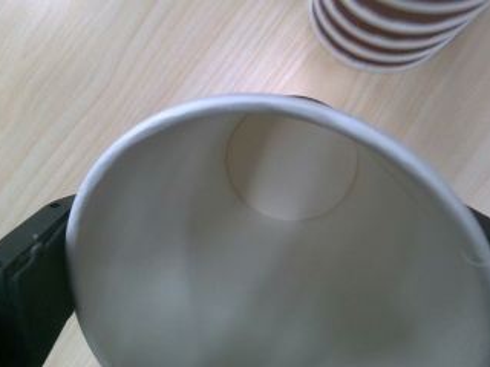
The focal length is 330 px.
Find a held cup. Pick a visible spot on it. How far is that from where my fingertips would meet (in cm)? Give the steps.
Where the fingertips would meet: at (244, 205), depth ≈ 11.4 cm
Held cup: at (290, 253), depth ≈ 13.0 cm
Ahead = object depth - fingertip depth = 13.0 - 11.4 = 1.6 cm
Right of the fingertips ≈ 1.9 cm
Down from the fingertips ≈ 2.0 cm
Straight-line distance = sqrt(ahead^2 + right^2 + down^2) = sqrt(1.6^2 + 1.9^2 + 2.0^2) = 3.2 cm
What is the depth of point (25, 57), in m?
0.220
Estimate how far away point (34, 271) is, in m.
0.062
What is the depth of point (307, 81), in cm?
20.1
